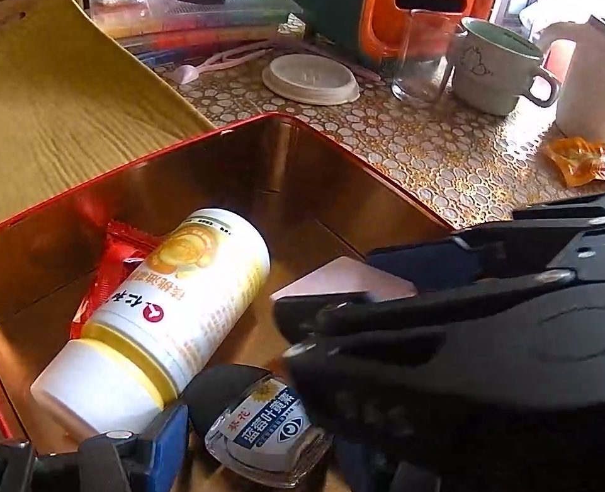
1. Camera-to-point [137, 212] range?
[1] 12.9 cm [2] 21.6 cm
[2]
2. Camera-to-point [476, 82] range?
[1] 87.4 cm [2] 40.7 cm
[2]
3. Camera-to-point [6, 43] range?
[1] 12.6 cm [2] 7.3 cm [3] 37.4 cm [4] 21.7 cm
[3]
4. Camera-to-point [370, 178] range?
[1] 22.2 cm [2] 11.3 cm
[1]
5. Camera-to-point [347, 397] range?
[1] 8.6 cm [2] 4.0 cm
[1]
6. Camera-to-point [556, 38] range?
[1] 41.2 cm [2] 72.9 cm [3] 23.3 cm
[1]
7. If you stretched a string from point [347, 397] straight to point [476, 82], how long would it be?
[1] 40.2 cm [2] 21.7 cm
[1]
